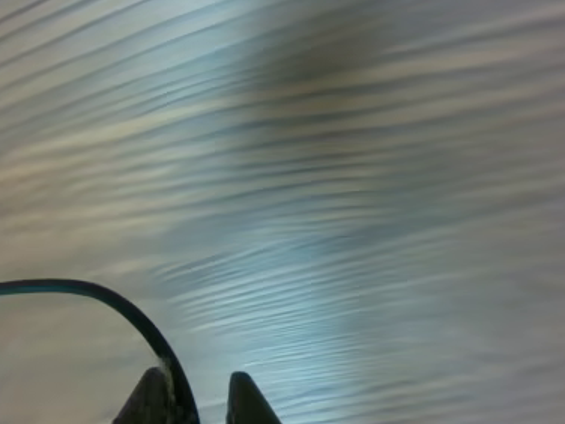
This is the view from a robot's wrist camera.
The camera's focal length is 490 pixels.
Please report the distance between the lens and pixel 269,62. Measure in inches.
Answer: 7.8 in
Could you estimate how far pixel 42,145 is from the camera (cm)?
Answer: 21.0 cm
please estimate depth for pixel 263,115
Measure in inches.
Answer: 8.1 in
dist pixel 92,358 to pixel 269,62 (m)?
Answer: 0.187 m
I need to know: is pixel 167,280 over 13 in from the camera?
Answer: No
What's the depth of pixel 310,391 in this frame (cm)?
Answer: 27.0 cm
